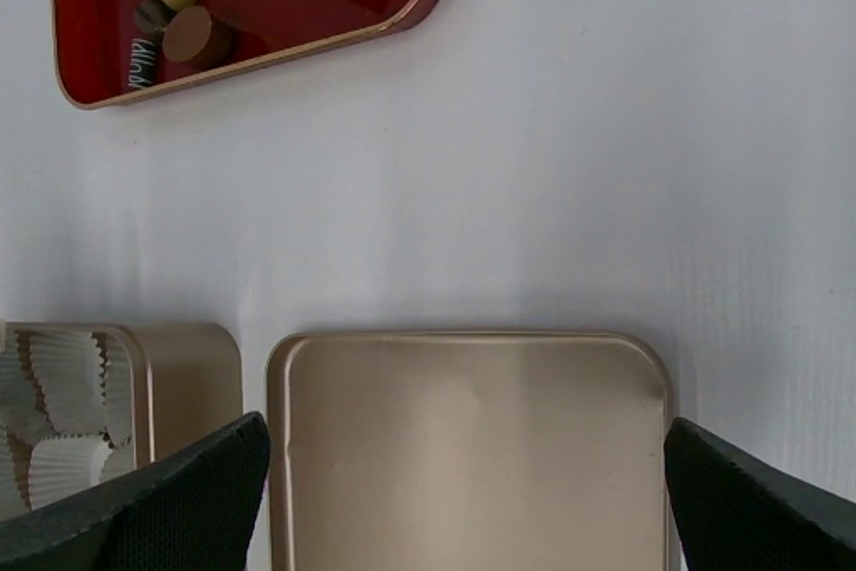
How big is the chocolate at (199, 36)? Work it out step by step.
True span ≈ 2.7 cm
Edge pixels: (181, 62), (213, 17)
Span in the image = √((213 − 181)² + (62 − 17)²) = 55 px
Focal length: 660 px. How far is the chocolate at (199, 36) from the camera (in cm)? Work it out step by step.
Depth = focal length × true span / span in the image = 660 × 2.7 / 55 = 32.4 cm
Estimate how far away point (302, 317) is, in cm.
30.9
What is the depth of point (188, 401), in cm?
30.0
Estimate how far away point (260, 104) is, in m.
0.31
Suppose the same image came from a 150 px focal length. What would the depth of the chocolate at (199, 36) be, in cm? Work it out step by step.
Depth = focal length × true span / span in the image = 150 × 2.7 / 55 = 7.4 cm
